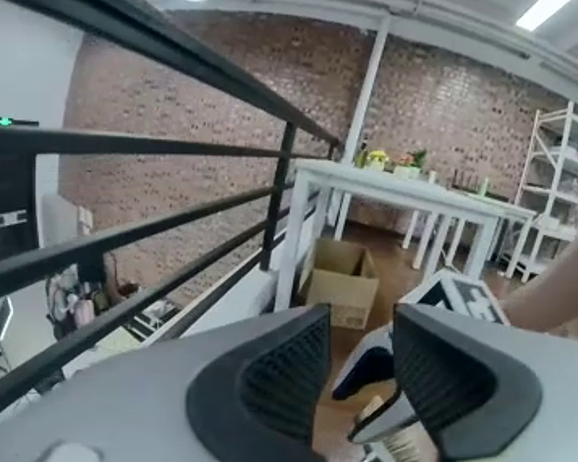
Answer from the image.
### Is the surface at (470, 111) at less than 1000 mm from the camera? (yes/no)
no

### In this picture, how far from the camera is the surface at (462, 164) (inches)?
It's roughly 85.1 in from the lens.

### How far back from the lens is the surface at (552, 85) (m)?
Looks like 1.467 m.

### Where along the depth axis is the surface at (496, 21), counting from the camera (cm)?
Its depth is about 127.4 cm.

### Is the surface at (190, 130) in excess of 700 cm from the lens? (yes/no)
no

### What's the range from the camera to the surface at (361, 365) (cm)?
Around 29.5 cm.

